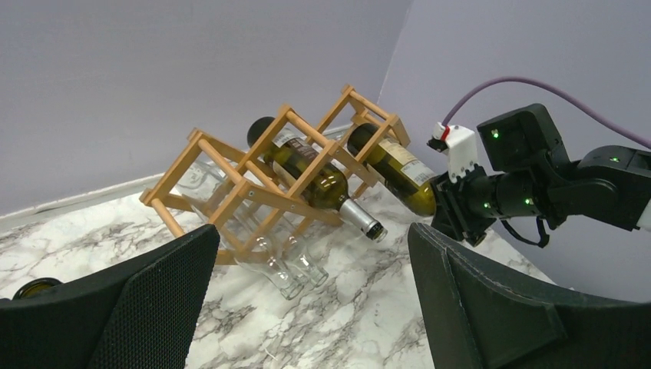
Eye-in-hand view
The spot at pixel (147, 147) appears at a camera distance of 645 millimetres.
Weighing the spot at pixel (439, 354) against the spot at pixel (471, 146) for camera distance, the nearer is the spot at pixel (439, 354).
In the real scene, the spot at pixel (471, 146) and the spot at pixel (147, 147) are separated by 581 millimetres, point to point.
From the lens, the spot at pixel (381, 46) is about 855 millimetres away.
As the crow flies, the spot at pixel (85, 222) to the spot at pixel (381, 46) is 759 millimetres.
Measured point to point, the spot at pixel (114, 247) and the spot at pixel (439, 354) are 603 millimetres apart.
